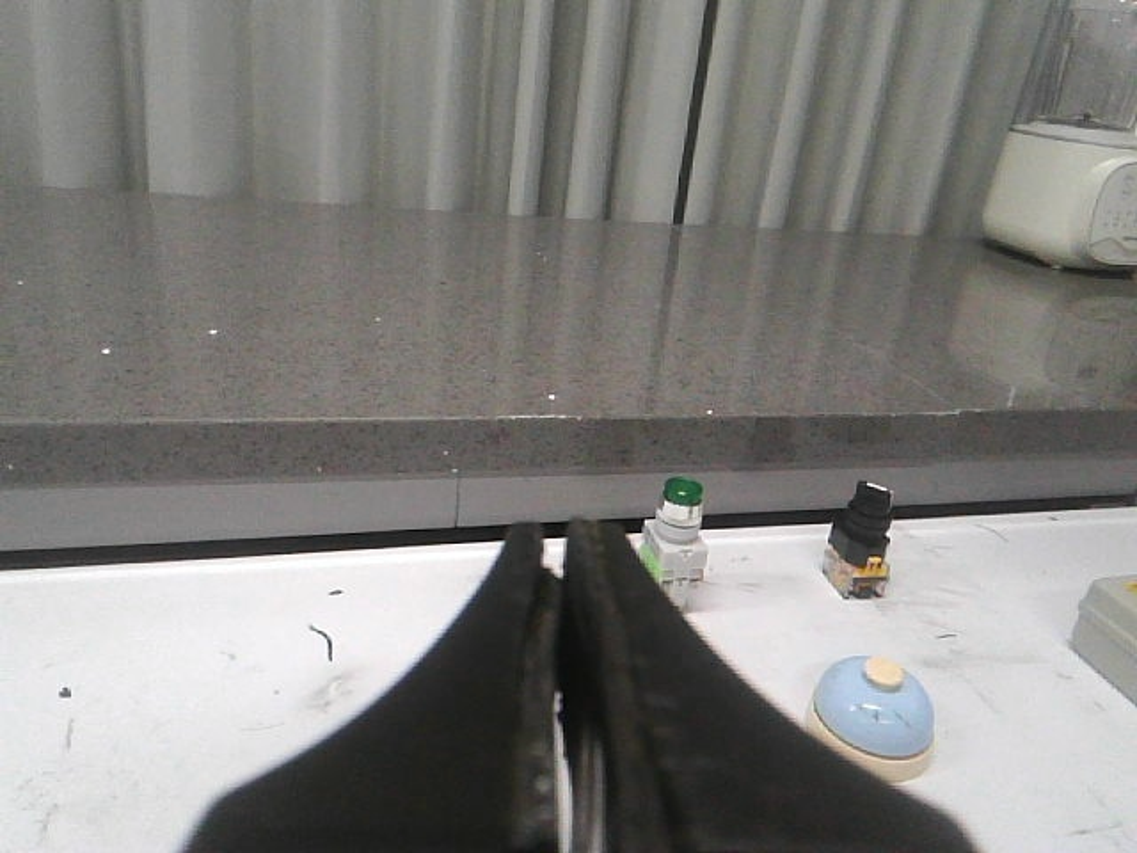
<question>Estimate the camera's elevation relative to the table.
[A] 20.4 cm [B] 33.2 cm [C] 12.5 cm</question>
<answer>[B]</answer>
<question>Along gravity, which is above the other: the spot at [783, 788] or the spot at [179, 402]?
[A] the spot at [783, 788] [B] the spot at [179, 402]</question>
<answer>[A]</answer>
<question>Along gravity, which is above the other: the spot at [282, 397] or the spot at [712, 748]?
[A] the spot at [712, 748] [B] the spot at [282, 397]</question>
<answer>[A]</answer>
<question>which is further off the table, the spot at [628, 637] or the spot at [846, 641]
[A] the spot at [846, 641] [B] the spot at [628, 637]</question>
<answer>[B]</answer>
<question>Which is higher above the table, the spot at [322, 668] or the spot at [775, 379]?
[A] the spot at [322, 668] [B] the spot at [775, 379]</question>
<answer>[B]</answer>
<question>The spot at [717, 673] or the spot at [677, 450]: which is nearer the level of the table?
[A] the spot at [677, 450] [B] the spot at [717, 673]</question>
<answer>[A]</answer>
